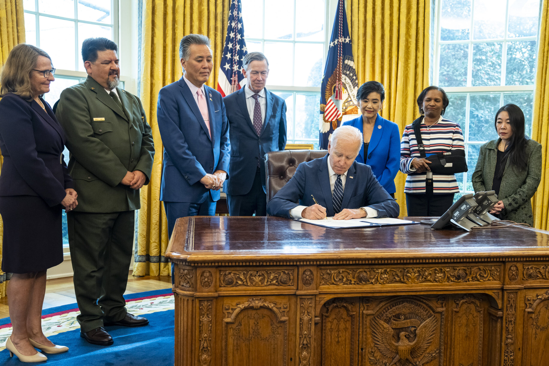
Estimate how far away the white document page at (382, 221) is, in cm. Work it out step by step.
Endpoints: (354, 219), (419, 223)
Physical span ≈ 30.5 cm
Span in the image = sqrt((419 - 354)^2 + (223 - 219)^2) = 65 px
Focal length ≈ 430 px
Depth = focal length * physical span / span in the image = 430 * 30.5 / 65 = 201.8 cm
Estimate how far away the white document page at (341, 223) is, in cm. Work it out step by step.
Endpoints: (294, 219), (377, 225)
Physical span ≈ 36.5 cm
Span in the image = sqrt((377 - 294)^2 + (225 - 219)^2) = 83 px
Depth = focal length * physical span / span in the image = 430 * 36.5 / 83 = 189.1 cm
